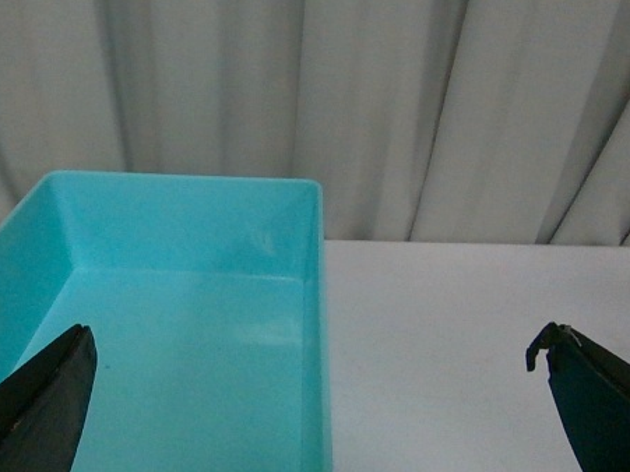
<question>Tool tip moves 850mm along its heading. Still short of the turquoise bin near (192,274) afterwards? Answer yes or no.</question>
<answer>no</answer>
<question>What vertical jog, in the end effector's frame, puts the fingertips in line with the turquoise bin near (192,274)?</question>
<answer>down: 245mm</answer>
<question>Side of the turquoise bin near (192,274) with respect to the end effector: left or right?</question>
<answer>left</answer>
